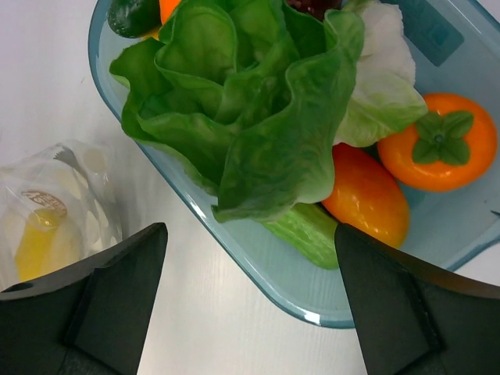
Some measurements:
A caption banner slides in from one edge of the photo. From which edge, bottom or top, must it come to cover the cucumber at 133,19 before the round orange toy fruit at 445,151? Format: JSON
Answer: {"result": "top"}
If a text caption were centered exactly between the cucumber and the round orange toy fruit at 445,151, on which side of the caption would the cucumber be: right or left? Format: JSON
Answer: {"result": "left"}
If you crop this photo from the bottom edge upward, is the round orange toy fruit at 445,151 the last of the two to be cut away, compared with the cucumber? Format: JSON
Answer: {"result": "no"}
If this image were rotated 180 degrees, on which side of the cucumber would the round orange toy fruit at 445,151 be, left or right? Format: JSON
Answer: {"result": "left"}
